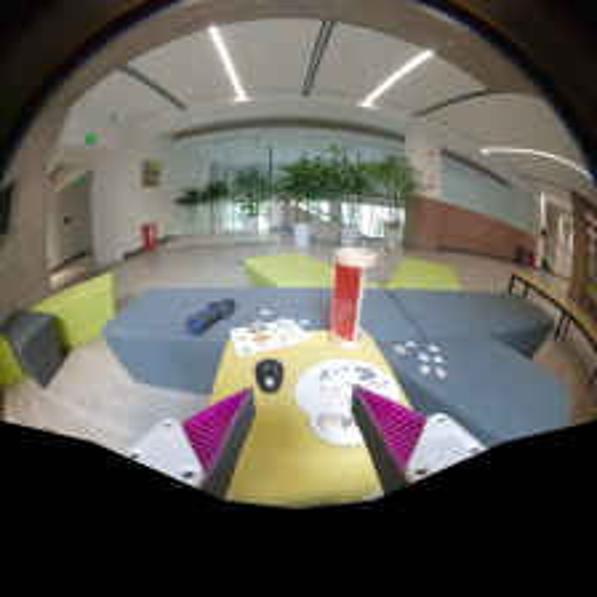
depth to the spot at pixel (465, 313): 899 mm
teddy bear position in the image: teddy bear not visible
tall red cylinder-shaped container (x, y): (353, 291)
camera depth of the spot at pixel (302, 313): 898 mm
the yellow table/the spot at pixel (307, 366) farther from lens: the spot at pixel (307, 366)
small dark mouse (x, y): (270, 374)
